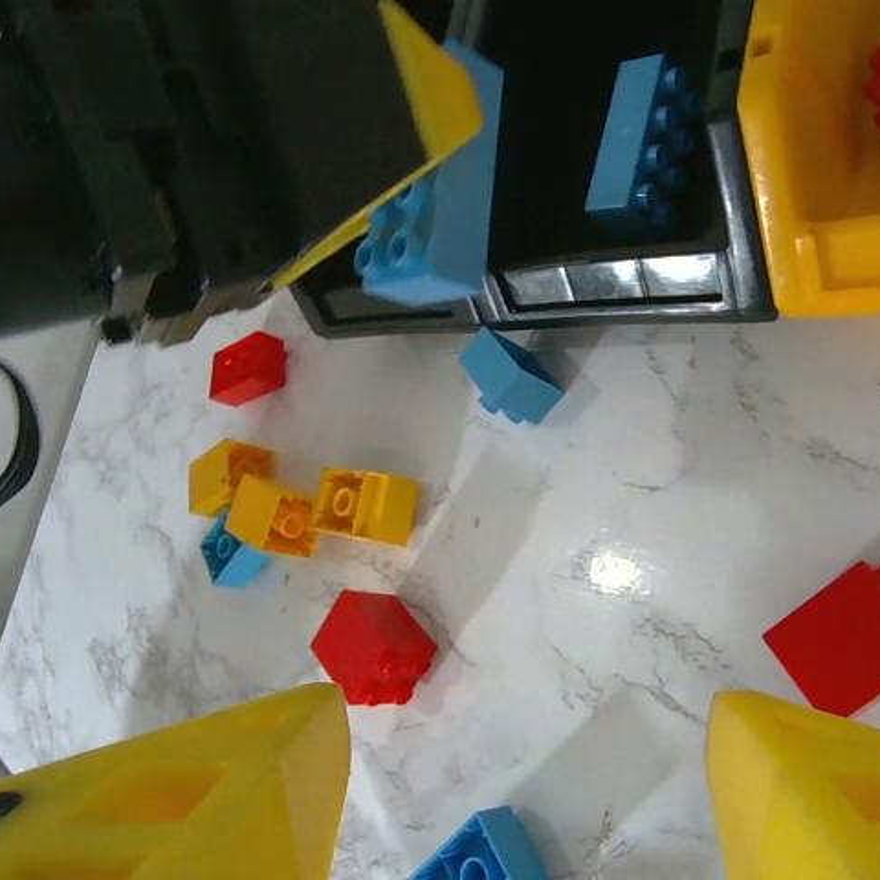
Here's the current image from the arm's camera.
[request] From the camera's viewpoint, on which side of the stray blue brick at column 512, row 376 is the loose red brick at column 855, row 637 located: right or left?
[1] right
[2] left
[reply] 1
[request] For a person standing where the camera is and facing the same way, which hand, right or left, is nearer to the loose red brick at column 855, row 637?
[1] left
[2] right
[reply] 2
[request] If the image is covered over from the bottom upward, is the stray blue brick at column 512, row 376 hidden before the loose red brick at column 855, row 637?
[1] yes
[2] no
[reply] 2
